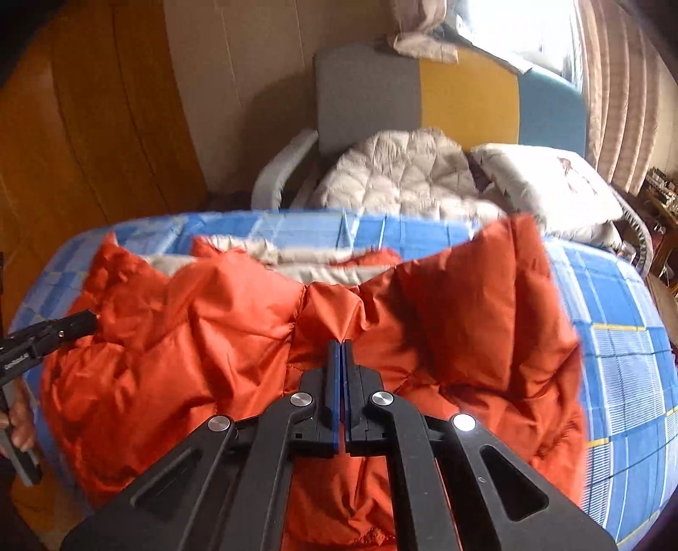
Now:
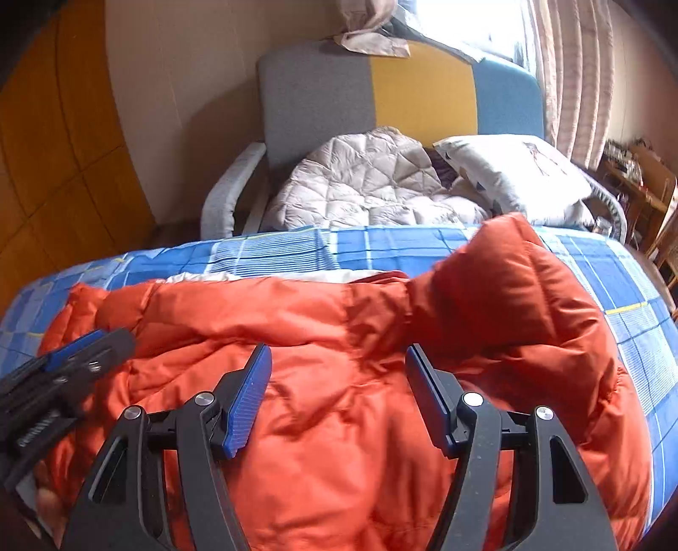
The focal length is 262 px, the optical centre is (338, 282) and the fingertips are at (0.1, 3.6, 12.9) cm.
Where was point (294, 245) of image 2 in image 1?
[322, 224]
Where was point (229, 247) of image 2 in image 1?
[269, 221]
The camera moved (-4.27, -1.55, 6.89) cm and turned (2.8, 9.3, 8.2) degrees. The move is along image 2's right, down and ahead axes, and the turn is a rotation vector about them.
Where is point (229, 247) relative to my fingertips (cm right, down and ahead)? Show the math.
Same point in image 1: (269, 221)
Lens distortion: too large to triangulate
Depth by eye ≈ 32.8 cm
Right of the camera ≈ -14.5 cm
Down from the camera ≈ -4.7 cm
Offset = (right, down, depth) - fingertips = (-14.5, -4.7, 32.8) - (0.1, 3.6, 12.9) = (-14.6, -8.3, 19.9) cm
If I closed now, would that point be between the fingertips? no
